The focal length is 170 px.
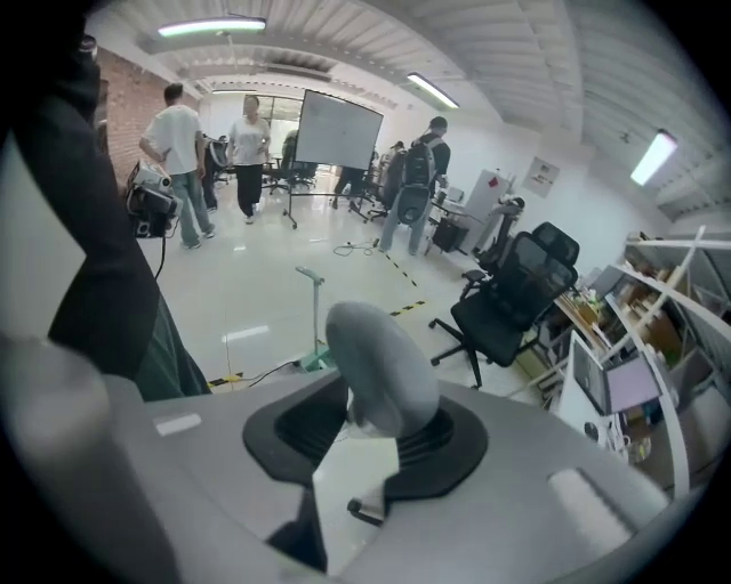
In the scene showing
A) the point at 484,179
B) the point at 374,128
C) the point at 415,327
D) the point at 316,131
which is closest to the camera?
the point at 415,327

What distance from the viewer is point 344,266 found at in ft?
5.964

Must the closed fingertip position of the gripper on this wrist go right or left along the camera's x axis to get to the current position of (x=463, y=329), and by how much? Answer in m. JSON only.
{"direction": "right", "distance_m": 0.582}

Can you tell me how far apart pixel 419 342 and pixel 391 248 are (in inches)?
58.99

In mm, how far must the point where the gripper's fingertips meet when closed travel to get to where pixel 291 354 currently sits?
1083

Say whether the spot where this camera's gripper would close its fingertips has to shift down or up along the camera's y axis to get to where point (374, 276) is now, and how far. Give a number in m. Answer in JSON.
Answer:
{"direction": "up", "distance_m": 0.165}

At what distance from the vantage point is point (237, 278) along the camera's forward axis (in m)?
1.317

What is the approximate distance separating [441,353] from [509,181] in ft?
9.996

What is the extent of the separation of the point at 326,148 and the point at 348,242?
133.0 centimetres

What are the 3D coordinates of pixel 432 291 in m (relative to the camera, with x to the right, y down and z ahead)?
(0.724, 0.048, 1.872)

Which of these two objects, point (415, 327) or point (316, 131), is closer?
point (415, 327)

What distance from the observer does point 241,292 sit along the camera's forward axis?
1.228m

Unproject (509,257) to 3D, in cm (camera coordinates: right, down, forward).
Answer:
(103.5, -21.8, 104.2)

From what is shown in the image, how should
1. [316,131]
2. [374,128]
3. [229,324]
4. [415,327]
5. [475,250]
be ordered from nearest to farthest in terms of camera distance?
[229,324] < [415,327] < [316,131] < [374,128] < [475,250]

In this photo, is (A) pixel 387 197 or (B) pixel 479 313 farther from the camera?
(A) pixel 387 197

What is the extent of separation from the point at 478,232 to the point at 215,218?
4.335 metres

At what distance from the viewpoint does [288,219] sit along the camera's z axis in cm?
236.8

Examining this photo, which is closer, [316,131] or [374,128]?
[316,131]

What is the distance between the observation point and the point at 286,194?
128.02 inches

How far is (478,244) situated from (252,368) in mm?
3720

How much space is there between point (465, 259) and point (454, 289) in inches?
48.38

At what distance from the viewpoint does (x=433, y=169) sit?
5.030ft

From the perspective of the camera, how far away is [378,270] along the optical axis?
1.914 metres

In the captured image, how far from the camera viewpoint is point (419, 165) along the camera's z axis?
1560mm

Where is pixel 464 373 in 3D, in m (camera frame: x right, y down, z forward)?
(0.760, 0.683, 1.176)

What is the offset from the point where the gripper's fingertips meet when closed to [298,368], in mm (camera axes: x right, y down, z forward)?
(-411, 443, 840)

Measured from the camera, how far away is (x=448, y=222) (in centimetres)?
270.1
